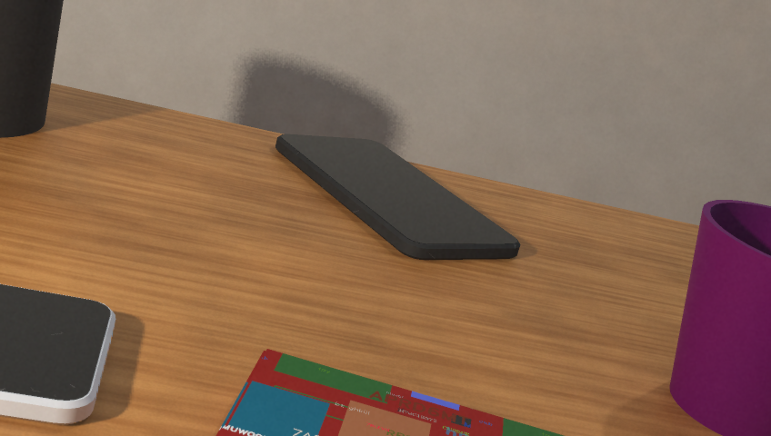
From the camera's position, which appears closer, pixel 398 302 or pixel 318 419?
pixel 318 419

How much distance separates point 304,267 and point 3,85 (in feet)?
0.566

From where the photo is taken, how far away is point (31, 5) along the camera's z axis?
0.509m

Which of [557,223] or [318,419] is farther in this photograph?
[557,223]

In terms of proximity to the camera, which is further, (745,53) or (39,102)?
(745,53)

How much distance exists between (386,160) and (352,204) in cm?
8.0

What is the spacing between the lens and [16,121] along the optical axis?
529mm

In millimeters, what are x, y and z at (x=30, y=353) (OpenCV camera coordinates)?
(-109, 42, 337)

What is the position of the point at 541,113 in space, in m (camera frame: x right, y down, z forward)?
(0.137, -0.092, 0.966)

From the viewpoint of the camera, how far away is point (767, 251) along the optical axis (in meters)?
0.461

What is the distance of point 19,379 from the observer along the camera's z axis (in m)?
0.322

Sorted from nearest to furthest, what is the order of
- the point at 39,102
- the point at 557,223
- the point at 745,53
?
the point at 39,102
the point at 557,223
the point at 745,53

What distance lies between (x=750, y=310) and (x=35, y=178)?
1.007ft

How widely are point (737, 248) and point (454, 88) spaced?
1.872ft

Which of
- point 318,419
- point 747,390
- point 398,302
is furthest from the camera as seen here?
point 398,302

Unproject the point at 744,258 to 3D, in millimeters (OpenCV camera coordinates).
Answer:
(130, 15, 397)

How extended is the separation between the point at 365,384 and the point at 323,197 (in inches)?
8.51

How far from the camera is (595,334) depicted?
0.484m

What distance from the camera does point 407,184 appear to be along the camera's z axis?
23.20 inches

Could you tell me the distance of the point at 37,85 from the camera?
53.3cm

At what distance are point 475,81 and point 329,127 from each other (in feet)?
0.435

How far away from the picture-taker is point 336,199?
562mm

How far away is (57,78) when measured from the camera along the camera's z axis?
0.924 metres
